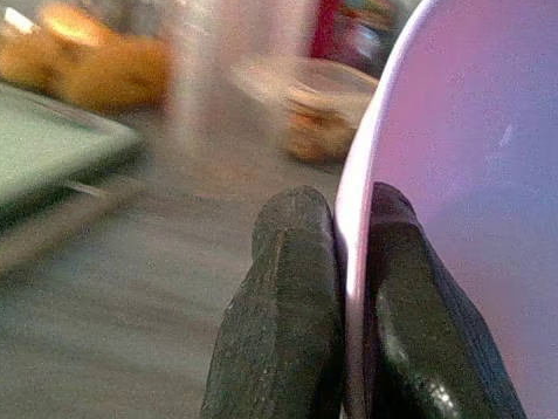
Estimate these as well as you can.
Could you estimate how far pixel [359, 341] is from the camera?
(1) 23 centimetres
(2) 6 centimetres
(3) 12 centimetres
2
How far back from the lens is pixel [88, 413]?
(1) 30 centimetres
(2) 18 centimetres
2
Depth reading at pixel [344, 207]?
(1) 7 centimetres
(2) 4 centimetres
1
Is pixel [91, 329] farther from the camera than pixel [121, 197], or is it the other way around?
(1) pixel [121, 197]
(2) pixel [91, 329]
1
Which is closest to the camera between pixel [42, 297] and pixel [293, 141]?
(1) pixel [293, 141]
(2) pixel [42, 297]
2
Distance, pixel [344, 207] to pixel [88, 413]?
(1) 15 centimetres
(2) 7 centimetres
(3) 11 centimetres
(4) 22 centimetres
1
